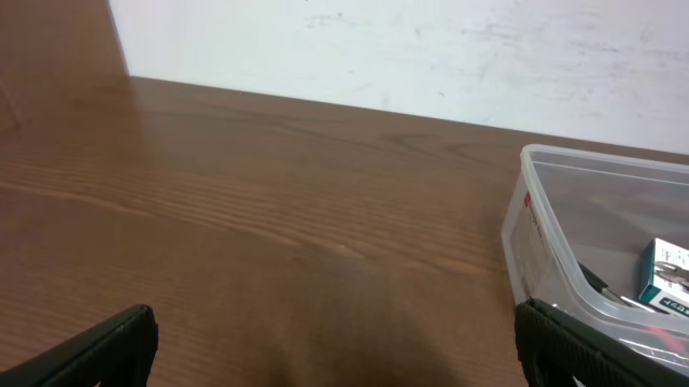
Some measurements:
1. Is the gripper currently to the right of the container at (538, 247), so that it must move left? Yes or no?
No
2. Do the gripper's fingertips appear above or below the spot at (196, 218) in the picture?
Below
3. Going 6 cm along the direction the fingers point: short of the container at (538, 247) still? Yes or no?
Yes
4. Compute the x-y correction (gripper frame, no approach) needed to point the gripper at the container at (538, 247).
13.9 cm to the right, 7.3 cm down
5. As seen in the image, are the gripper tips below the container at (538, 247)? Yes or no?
Yes
